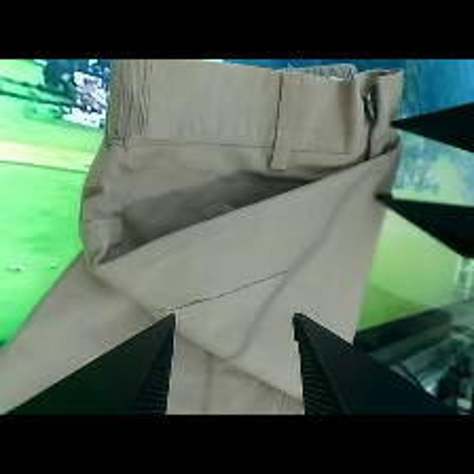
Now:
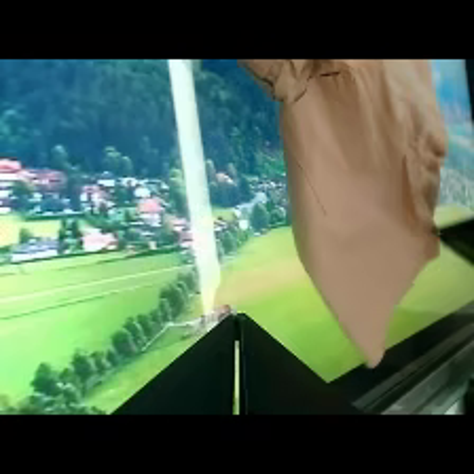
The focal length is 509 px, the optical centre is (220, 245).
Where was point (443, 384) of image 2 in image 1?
[430, 362]
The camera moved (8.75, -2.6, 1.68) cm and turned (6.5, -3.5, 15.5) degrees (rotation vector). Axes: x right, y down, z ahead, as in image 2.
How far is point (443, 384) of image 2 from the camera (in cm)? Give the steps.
Same point in image 1: (430, 362)
Lens distortion: small
With the camera's turn undone = (430, 362) rotated by (-6.5, 3.5, -15.5) degrees = (507, 359)
Shift in x = 507 - 443 = 64 px
Pixels from centre = 507 - 220 = 287 px
Depth = (focal length * move right - pixels from centre * move ahead) / shift = (509 * 8.75 - 287 * 1.68) / 64 = (4453.75 - 482.16) / 64 = 3971.59 / 64 = 62.1 cm
